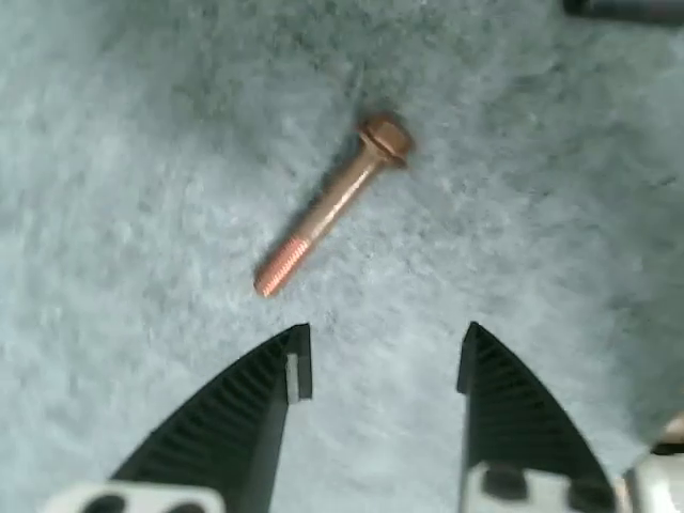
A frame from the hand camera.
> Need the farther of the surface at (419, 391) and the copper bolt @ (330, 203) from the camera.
The surface at (419, 391)
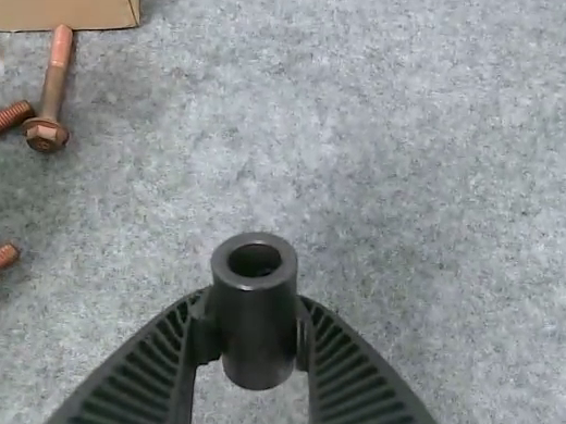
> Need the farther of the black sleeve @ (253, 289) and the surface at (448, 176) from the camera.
The surface at (448, 176)
